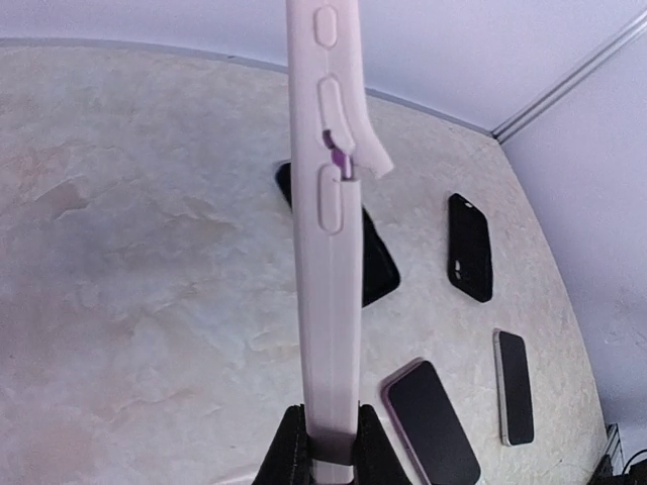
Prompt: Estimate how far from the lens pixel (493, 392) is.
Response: 36.1 cm.

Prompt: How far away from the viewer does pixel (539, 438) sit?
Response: 37.2 cm.

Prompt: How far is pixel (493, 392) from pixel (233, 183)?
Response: 36.3 cm.

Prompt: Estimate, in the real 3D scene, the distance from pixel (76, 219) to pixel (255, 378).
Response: 17.5 cm.

